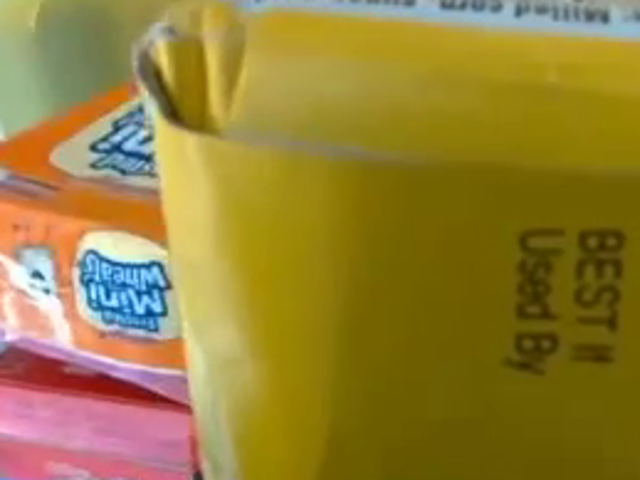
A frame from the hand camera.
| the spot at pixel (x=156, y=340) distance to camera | 159 mm |
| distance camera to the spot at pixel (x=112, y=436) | 181 mm |
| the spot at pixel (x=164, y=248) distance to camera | 152 mm |
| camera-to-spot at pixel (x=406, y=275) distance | 48 mm |
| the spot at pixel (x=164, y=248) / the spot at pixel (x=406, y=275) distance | 109 mm |
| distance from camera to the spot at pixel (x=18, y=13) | 221 mm |
